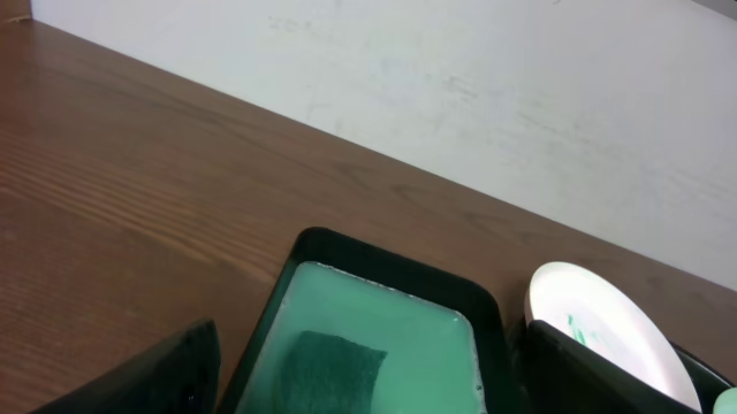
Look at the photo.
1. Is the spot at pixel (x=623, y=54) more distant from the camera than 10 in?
yep
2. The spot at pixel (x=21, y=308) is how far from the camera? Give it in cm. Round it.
About 23 cm from the camera.
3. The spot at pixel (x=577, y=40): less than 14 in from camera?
nope
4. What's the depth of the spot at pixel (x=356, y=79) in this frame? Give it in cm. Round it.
That's 57 cm.
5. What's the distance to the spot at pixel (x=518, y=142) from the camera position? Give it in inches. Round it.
The spot at pixel (x=518, y=142) sits about 23 in away.
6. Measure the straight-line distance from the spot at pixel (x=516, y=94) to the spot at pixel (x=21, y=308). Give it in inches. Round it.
23 in or so.
